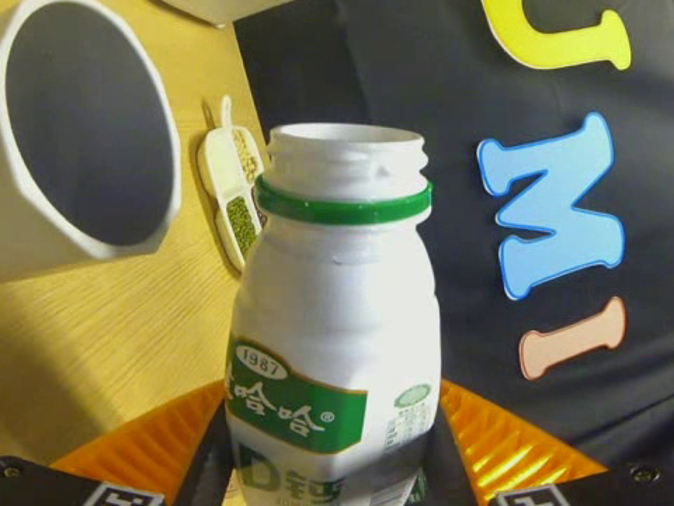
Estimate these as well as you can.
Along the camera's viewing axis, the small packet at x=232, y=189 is 50 cm out.
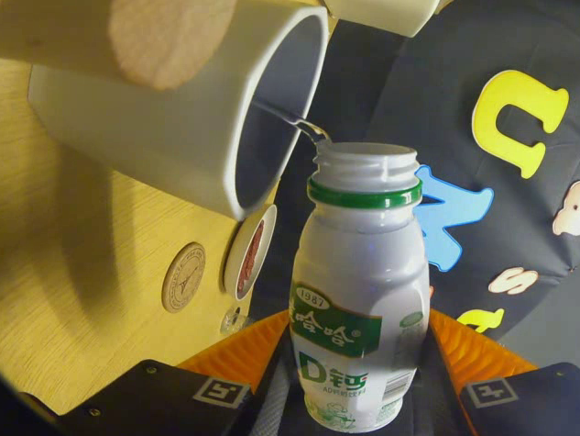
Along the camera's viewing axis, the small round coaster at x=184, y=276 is 35 cm out.
